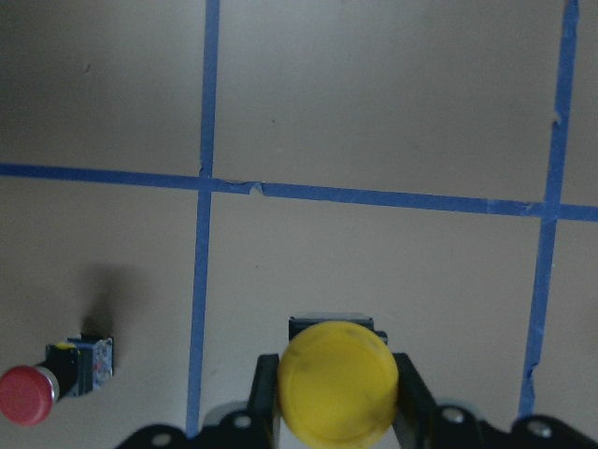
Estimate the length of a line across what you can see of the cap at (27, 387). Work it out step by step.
Real size ≈ 3.8 cm
Edges: (27, 366), (27, 426)
Size in the image = 426 − 366 = 60 px
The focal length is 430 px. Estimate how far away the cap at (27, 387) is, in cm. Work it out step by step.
Depth = focal length × real size / size in the image = 430 × 3.8 / 60 = 27.2 cm
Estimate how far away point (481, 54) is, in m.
0.288
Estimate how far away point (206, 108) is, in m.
0.317
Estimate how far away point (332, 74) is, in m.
0.303
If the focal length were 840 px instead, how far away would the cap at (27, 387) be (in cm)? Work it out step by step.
Depth = focal length × real size / size in the image = 840 × 3.8 / 60 = 53.2 cm
